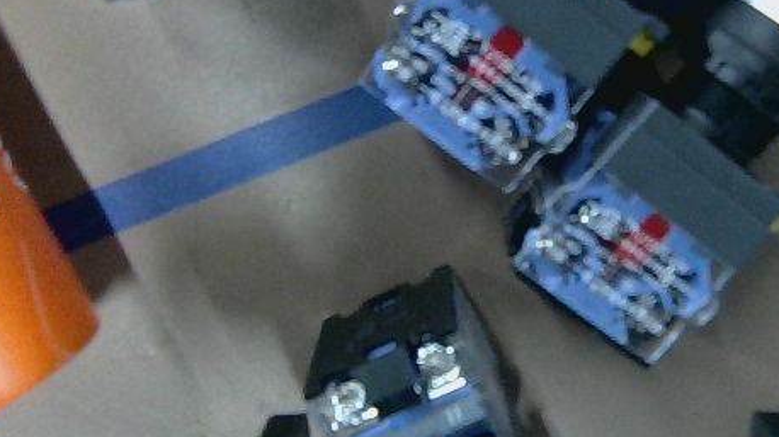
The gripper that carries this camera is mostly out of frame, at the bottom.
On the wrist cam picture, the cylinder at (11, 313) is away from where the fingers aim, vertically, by 0.034 m up.
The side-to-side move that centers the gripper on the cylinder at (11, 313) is 0.087 m to the left.
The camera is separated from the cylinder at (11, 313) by 0.126 m.
